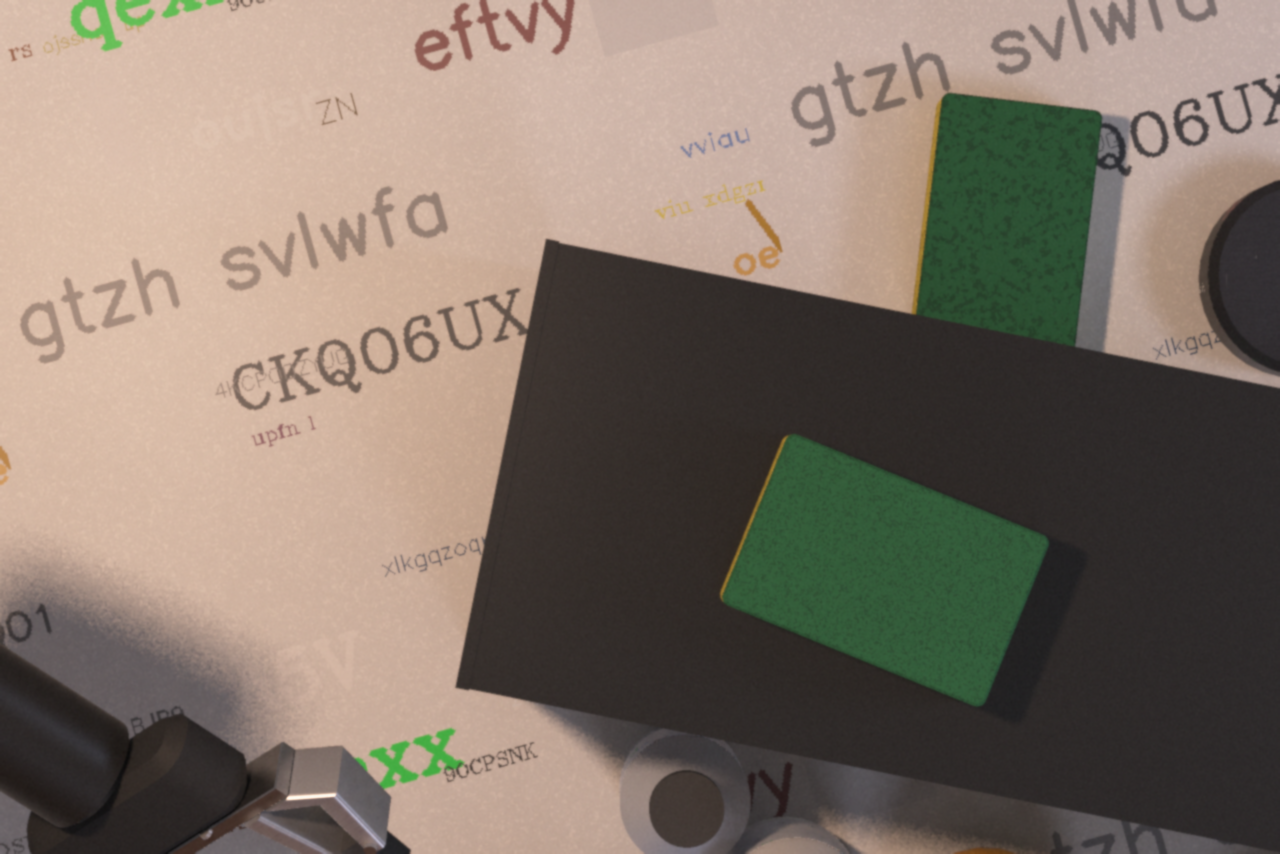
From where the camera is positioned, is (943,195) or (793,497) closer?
(793,497)

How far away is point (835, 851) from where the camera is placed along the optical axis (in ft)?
5.072

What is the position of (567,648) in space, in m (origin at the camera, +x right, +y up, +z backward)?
(-0.027, -0.082, -1.439)

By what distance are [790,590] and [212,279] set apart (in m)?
0.372

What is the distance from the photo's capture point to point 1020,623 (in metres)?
1.440

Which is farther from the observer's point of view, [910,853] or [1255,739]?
[910,853]

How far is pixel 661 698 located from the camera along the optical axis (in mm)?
1439

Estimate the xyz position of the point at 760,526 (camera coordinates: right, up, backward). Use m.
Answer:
(0.044, -0.036, -1.408)

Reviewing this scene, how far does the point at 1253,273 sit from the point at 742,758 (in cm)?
29.9

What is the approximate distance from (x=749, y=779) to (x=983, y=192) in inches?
10.63

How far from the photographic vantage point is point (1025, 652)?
144.0 cm

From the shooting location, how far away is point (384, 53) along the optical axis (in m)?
1.668

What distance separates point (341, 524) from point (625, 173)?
194 mm

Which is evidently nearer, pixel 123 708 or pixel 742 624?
pixel 742 624

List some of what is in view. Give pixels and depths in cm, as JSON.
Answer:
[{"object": "bottle", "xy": [683, 794], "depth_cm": 153.7}]

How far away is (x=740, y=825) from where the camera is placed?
1.571 m

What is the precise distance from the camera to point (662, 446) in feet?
4.727

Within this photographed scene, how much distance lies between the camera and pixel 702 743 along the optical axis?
1.573 metres
